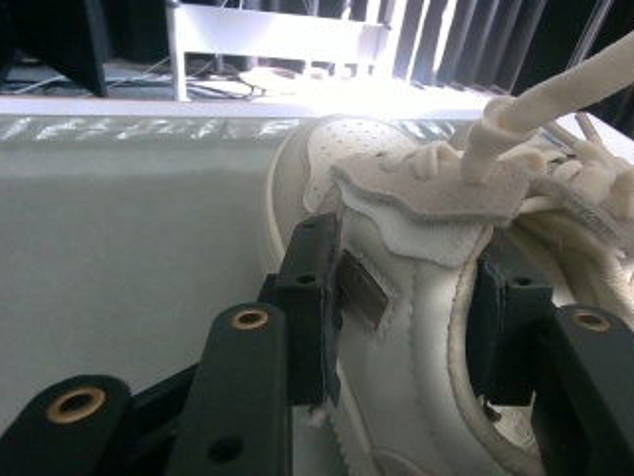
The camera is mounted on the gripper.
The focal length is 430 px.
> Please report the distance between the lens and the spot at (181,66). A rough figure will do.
In this image, the depth of the spot at (181,66) is roughly 148 cm.
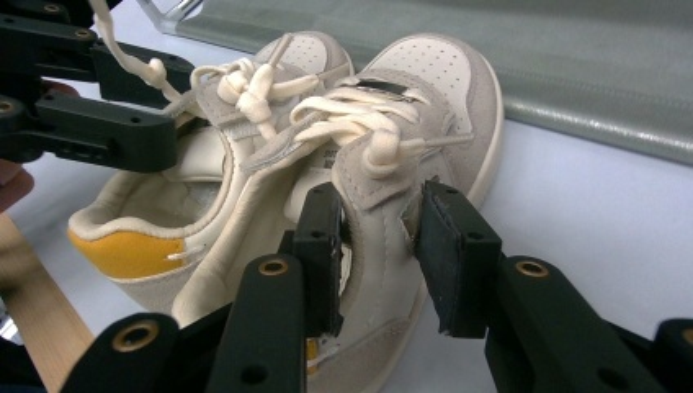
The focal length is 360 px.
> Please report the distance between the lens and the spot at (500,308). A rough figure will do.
In this image, the depth of the spot at (500,308) is roughly 7 cm.
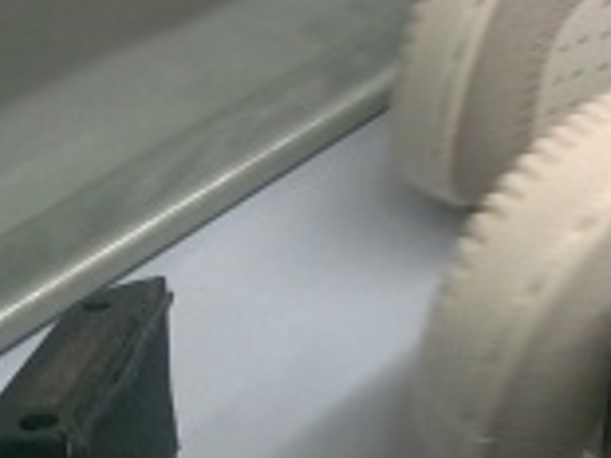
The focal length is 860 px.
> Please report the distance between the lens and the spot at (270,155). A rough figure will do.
In this image, the depth of the spot at (270,155) is roughly 22 cm.
